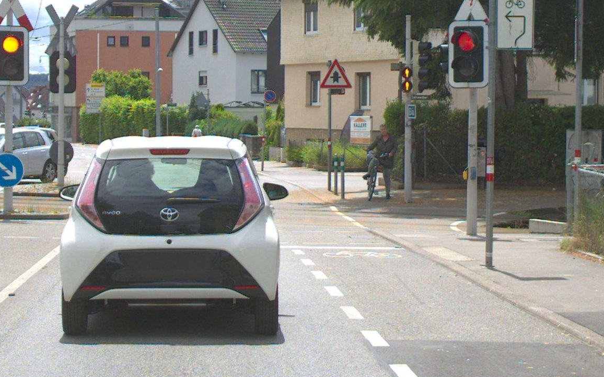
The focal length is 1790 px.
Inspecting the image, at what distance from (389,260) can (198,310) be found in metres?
9.02

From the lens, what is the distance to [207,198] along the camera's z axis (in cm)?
1271

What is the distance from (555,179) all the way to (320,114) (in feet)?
98.2

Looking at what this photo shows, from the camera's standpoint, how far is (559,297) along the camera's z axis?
1659cm

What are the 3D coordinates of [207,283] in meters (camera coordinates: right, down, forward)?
(-0.66, 0.66, 12.55)

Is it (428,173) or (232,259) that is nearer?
(232,259)

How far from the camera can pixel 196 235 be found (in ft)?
41.6

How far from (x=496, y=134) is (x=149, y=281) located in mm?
29749

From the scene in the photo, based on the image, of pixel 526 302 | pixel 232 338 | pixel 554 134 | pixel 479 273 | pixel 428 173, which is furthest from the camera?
pixel 554 134

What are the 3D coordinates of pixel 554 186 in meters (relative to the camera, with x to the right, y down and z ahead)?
(5.78, -0.06, 41.32)

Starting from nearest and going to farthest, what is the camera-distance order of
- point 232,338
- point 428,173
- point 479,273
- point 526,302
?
point 232,338
point 526,302
point 479,273
point 428,173

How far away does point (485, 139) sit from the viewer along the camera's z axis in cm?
4189

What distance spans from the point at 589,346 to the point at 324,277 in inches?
244

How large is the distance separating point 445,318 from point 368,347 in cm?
225

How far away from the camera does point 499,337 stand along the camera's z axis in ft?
44.6

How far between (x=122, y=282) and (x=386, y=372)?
2149 mm

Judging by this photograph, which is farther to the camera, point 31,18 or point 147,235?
point 31,18

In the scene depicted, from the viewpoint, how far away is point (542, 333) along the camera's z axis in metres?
13.9

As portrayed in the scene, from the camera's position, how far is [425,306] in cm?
1584

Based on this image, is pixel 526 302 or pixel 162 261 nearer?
pixel 162 261

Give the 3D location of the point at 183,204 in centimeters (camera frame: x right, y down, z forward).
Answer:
(-83, 11, 1255)

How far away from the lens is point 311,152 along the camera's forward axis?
6780cm

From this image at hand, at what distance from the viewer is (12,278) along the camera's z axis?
59.4 feet
